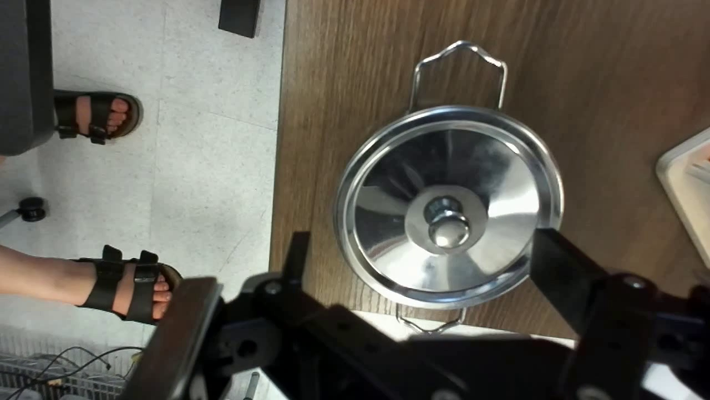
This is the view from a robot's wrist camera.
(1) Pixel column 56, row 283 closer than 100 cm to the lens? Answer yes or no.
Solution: yes
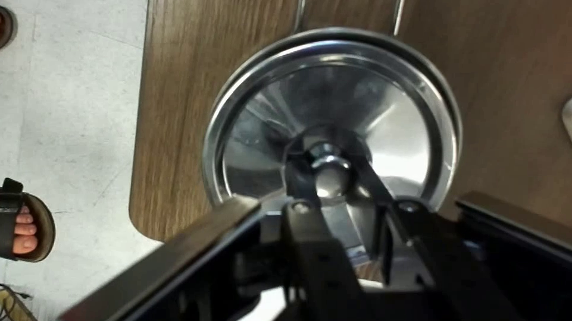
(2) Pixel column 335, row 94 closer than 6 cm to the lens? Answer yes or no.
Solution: no
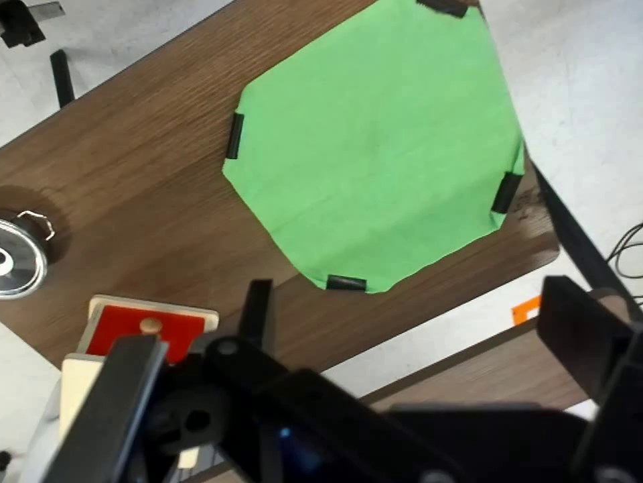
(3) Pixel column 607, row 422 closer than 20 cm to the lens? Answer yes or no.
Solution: yes
